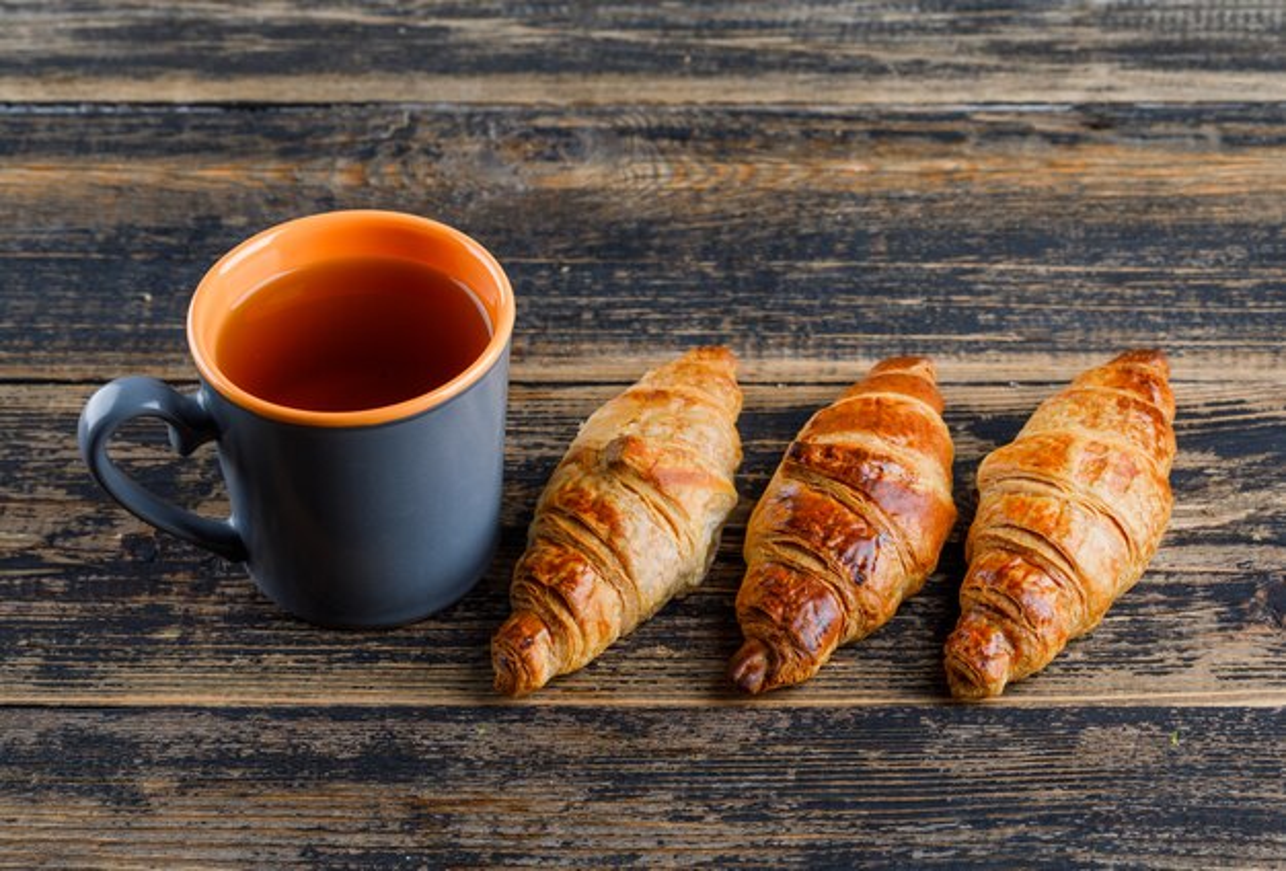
[request] The mug handle — how wide is it in reality?
[reply] 3.2 centimeters
[request] gripper aperture needed for the ceramic mug?
[reply] 10.0 centimeters
[request] Is the croissant at (623,520)'s width under 2 centimeters?
[reply] nope
[request] Depth estimate for the croissant at (623,520), please.
[reply] 62.8 centimeters
[request] Next, the distance between the orange mug interior at (348,245) and the brown tea at (352,335).
[reply] 2.4 centimeters
[request] Straight-line distance, the mug handle at (181,438) to the mug rim at (376,411)?
[reply] 5.8 centimeters
[request] For the log: distance between the croissant at (623,520) and the ceramic mug at (333,467)?
[reply] 8.7 centimeters
